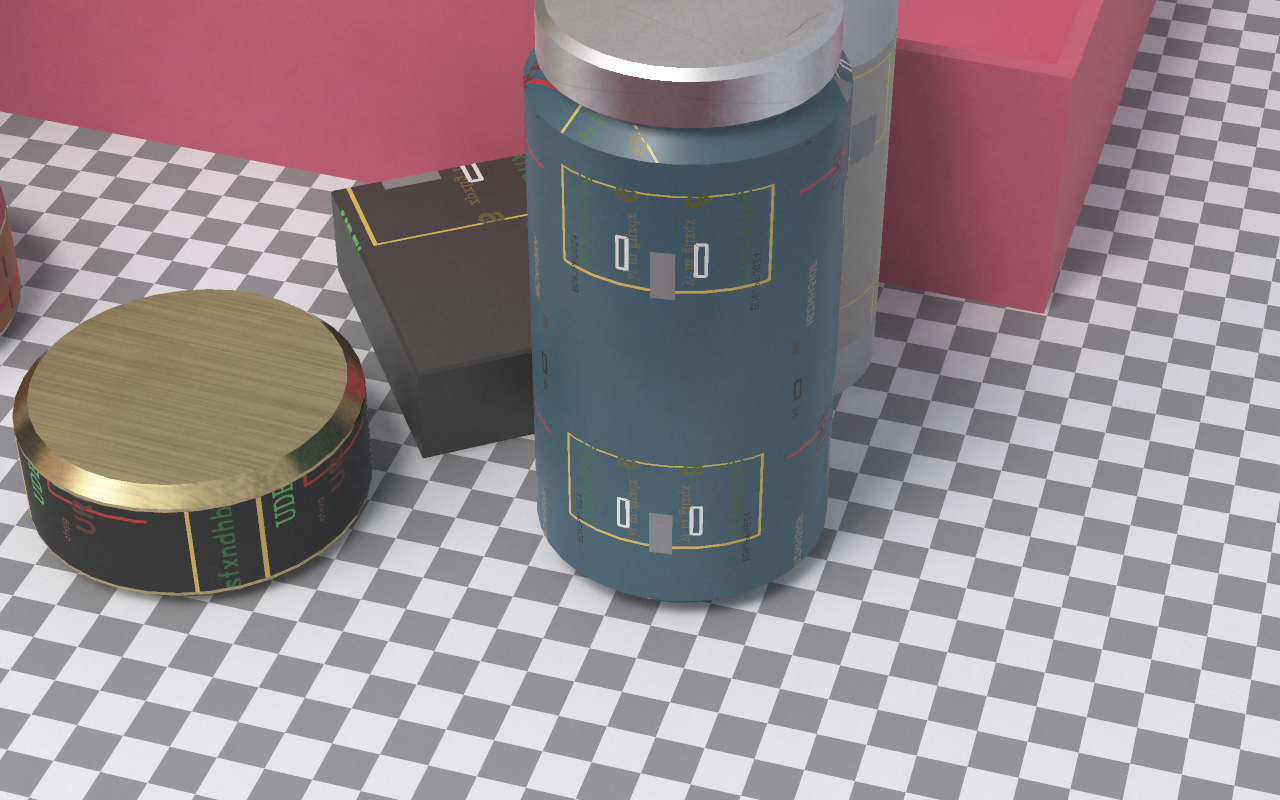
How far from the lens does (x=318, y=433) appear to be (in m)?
0.595

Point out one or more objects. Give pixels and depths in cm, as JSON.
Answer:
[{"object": "jar", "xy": [685, 284], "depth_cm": 53.4}]

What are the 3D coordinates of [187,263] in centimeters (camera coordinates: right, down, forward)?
(-12.8, -3.9, 70.9)

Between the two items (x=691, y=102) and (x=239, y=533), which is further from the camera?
(x=239, y=533)

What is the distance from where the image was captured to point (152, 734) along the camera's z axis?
0.566 metres

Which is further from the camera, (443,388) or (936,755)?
(443,388)

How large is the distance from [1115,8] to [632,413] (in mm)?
232

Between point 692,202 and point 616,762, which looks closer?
point 692,202

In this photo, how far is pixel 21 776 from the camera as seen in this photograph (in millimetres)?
556

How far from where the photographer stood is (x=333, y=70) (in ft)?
2.363

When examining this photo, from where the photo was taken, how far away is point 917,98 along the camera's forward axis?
2.173 feet

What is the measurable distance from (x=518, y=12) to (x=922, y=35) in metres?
0.169

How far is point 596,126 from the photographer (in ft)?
1.709

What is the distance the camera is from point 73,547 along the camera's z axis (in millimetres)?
597

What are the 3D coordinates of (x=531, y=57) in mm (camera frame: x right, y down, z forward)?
(-24, -74, 546)

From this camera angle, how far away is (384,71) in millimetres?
715

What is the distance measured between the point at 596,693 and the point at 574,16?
0.156 meters

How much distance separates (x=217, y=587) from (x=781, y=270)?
0.159 m
